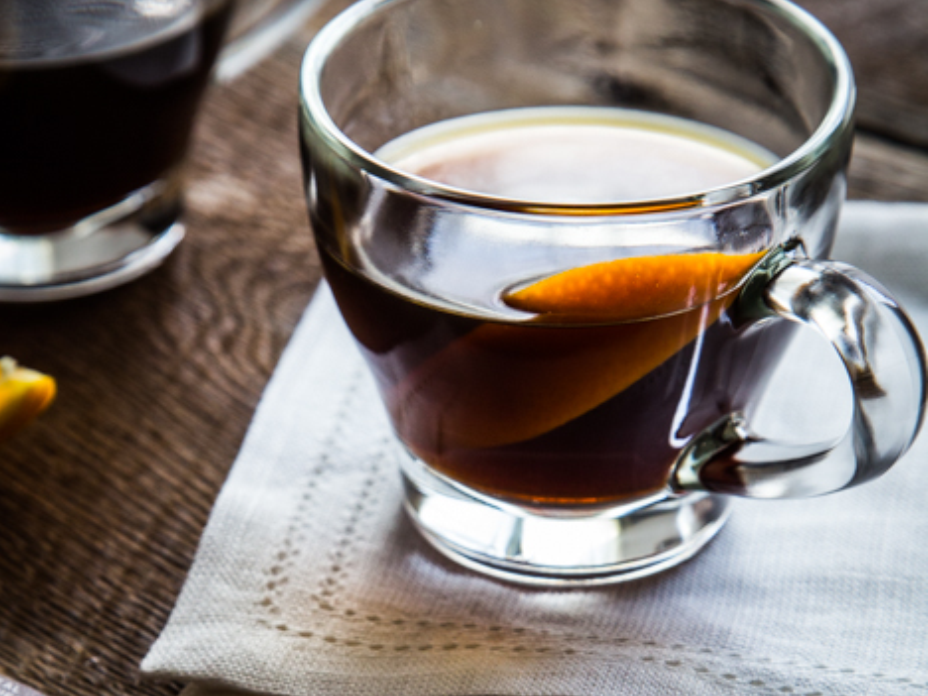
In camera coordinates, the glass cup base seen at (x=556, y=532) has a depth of 0.341 metres.
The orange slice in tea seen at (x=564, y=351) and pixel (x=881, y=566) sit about 0.060 metres from each other.
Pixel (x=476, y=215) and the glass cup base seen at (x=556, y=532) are 0.054 metres apart.
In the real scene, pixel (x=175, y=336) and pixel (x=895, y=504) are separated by 0.131 metres, point to point.
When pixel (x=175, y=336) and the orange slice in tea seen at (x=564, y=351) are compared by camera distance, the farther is pixel (x=175, y=336).
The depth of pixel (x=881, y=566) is 0.338 metres.
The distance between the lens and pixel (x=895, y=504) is 0.349 metres.
